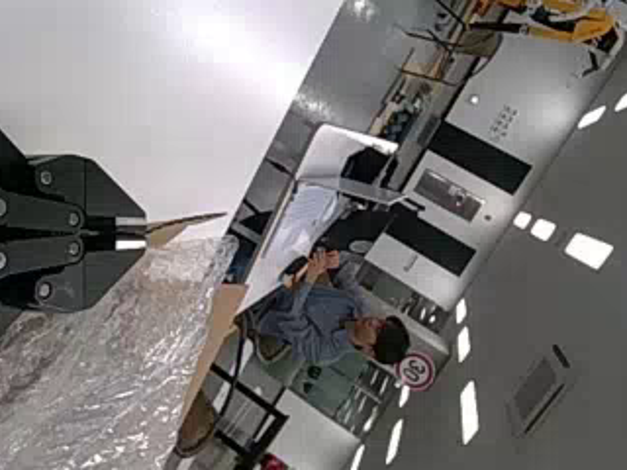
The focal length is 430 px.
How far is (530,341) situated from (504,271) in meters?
3.373

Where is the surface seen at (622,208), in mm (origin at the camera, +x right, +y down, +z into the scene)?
(3411, -294, 4625)

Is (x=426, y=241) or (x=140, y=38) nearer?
(x=140, y=38)

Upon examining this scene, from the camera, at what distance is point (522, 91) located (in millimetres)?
9493

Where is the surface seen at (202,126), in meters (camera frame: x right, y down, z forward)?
(-0.103, -0.101, 0.394)

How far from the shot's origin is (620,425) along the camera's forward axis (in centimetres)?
267.5

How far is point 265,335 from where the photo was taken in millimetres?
2134

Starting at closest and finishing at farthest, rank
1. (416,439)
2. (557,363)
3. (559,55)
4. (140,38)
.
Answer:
(140,38), (557,363), (416,439), (559,55)

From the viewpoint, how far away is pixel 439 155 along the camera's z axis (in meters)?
10.353

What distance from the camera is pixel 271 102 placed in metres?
0.490

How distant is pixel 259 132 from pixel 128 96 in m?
0.223

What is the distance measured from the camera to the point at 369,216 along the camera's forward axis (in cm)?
177.2

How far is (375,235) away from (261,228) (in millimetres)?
585

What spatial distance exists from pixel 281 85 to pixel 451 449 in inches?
225.35

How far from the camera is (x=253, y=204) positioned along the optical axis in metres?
2.598

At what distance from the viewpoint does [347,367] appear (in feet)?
38.806

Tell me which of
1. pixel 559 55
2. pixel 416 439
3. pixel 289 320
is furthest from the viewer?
pixel 559 55

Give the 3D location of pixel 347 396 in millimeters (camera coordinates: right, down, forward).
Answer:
(973, 4582, 11998)

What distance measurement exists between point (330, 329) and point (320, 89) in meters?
1.641

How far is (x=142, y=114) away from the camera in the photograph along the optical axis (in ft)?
1.036

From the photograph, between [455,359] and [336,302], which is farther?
[455,359]

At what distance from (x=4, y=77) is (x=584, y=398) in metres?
3.969

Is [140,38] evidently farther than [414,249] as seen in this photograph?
No
